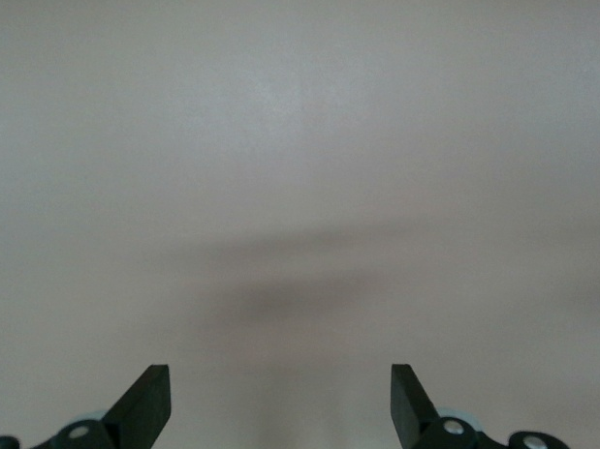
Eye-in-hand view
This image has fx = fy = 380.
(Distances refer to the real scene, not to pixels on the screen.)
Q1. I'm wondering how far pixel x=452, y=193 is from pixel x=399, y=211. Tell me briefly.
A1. About 3.2 in, straight-line.

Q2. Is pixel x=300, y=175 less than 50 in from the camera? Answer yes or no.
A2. Yes.

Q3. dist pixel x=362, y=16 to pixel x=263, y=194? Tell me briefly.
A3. roughly 11.0 in

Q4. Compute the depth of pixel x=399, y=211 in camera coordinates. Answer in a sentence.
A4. It's 21.9 in away.

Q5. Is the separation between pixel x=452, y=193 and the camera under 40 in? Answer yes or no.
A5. Yes.

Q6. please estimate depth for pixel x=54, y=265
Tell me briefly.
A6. About 21.9 in.

